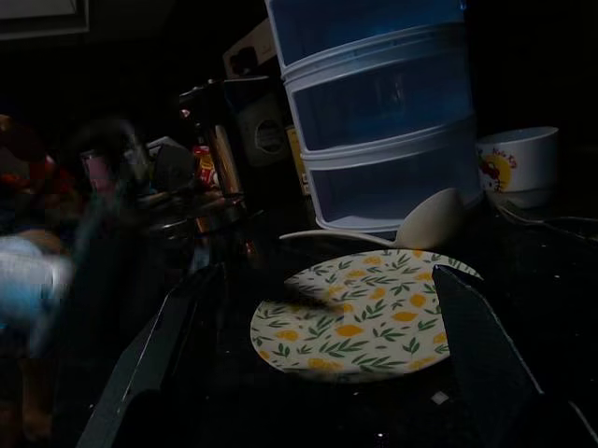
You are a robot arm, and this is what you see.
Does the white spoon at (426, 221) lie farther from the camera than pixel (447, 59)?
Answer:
No.
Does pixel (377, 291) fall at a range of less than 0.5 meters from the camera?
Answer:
Yes.
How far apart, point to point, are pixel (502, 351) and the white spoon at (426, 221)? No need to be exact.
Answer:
Around 0.31 meters.
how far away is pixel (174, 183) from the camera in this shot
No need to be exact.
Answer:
Around 1.00 meters.
